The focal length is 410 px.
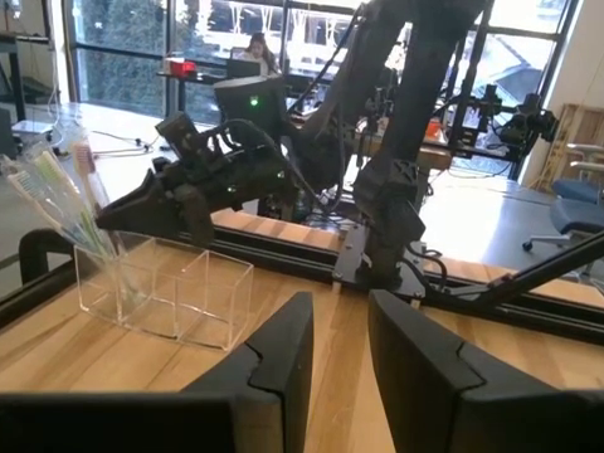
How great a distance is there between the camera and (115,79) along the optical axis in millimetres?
4542

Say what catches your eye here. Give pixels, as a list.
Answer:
- clear holder (174, 296)

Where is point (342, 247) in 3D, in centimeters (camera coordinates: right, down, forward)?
(6.3, 3.2, 62.6)

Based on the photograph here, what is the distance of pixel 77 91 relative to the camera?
15.065 ft

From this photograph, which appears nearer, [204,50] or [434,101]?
[434,101]

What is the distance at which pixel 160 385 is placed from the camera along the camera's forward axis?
37.0 centimetres

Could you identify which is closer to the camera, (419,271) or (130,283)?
(130,283)

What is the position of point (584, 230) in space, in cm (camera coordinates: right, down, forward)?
(142.3, 2.3, 201.5)

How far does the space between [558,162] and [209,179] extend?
4406mm

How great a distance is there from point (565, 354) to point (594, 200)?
2.29 metres

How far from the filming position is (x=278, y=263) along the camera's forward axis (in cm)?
59.1

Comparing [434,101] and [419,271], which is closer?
[434,101]

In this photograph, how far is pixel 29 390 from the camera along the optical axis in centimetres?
34.7

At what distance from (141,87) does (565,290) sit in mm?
4729

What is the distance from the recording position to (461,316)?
536 mm

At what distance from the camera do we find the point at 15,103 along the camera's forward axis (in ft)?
12.05

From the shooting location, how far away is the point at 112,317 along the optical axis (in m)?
0.45

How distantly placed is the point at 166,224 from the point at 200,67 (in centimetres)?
393.4
